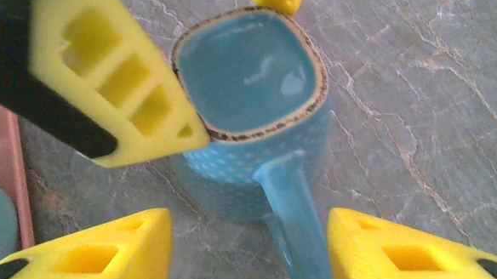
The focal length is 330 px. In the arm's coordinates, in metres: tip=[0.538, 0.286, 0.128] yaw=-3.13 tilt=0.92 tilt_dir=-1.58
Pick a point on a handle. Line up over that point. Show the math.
Handle: pixel (292, 220)
Going straight down, the gripper lands at: (244, 244)
Offset right in the picture ≈ 0.016 m
Offset up in the picture ≈ 0.003 m
Picture right, in the arm's axes = (cos(yaw), sin(yaw)) = (cos(-3.13), sin(-3.13)) = (-1.000, -0.012)
Picture up, in the arm's axes = (-sin(yaw), cos(yaw)) = (0.012, -1.000)
Move = offset right * picture right + offset up * picture up = 0.016 * (-1.000, -0.012) + 0.003 * (0.012, -1.000) = (-0.016, -0.003) m
Target = tip + move = (0.538, 0.286) + (-0.016, -0.003) = (0.522, 0.283) m
Length of the move = sqrt((-0.016)^2 + (-0.003)^2) = 0.016 m
Lined up already (within 0.02 m)? 0.016 < 0.02, so yes
